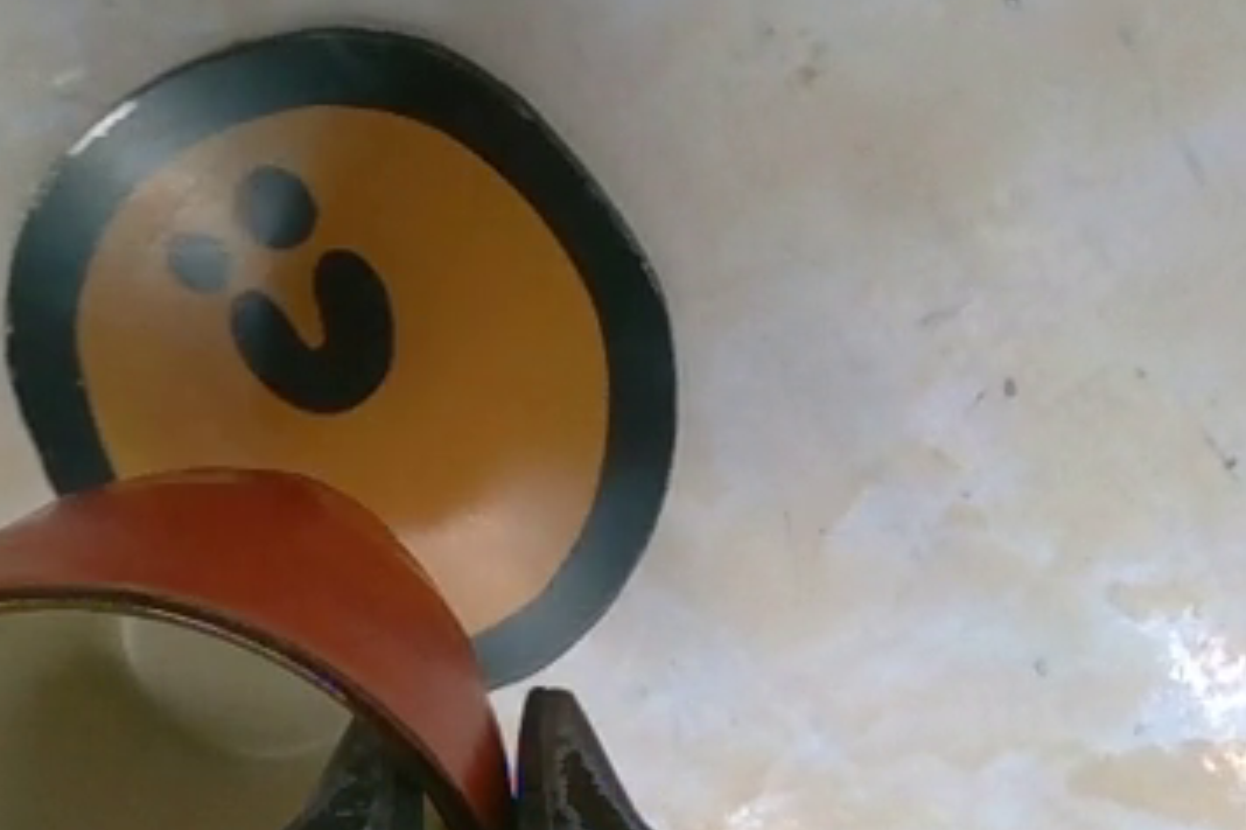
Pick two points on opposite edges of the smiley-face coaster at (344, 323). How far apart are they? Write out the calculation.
Actual span ≈ 7.9 cm
Opposite edges: (53, 179), (670, 455)
Span in the image = √((670 - 53)² + (455 - 179)²) = 676 px
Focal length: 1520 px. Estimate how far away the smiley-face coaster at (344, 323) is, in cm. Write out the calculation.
Distance from the camera = focal length · actual span / span in the image = 1520 · 7.9 / 676 = 17.8 cm
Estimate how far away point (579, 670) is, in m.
0.20
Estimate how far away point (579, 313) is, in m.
0.17
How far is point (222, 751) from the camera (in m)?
0.16
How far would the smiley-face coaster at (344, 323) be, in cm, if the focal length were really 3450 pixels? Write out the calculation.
Distance from the camera = focal length · actual span / span in the image = 3450 · 7.9 / 676 = 40.3 cm
